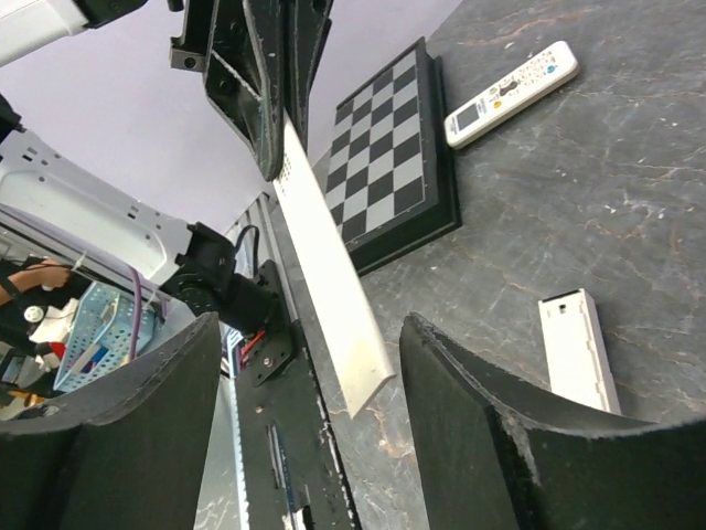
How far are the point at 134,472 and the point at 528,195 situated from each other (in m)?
0.40

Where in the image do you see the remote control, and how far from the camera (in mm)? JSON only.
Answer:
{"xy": [510, 93], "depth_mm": 464}

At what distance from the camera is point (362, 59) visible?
766 mm

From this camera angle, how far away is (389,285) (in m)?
0.48

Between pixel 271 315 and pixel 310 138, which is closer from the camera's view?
pixel 271 315

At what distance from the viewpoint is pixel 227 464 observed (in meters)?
0.50

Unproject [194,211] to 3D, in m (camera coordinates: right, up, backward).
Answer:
(-0.283, 0.096, -0.831)

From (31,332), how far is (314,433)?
126.8 cm

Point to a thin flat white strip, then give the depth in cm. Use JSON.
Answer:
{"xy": [330, 266], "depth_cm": 16.6}

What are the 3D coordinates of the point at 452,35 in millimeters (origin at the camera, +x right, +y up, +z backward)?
(134, 310, -655)

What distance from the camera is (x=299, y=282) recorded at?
604mm

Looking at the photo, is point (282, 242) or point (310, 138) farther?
point (310, 138)

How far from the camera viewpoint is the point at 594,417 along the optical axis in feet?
0.23

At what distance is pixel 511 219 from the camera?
0.41 meters

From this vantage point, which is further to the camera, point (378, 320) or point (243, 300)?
point (243, 300)

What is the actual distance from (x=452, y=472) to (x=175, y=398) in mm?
58

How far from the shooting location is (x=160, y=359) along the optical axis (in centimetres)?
9.9

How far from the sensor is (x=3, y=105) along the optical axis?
1.323 ft

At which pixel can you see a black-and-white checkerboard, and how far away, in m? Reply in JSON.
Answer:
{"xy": [395, 166], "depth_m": 0.512}

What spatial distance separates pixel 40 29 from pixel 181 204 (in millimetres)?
525
